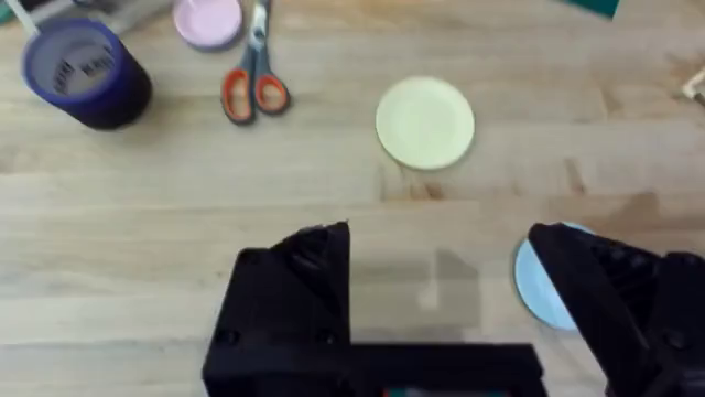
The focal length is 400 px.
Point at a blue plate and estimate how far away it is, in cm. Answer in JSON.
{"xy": [535, 289], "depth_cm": 43.2}
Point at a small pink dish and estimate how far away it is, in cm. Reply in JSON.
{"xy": [209, 20], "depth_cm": 49.1}
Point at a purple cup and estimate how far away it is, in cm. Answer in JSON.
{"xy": [84, 72], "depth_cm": 46.4}
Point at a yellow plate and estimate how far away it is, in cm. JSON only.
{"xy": [425, 121], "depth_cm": 47.5}
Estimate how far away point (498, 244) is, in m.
0.448
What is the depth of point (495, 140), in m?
0.475
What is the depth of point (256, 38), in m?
0.490
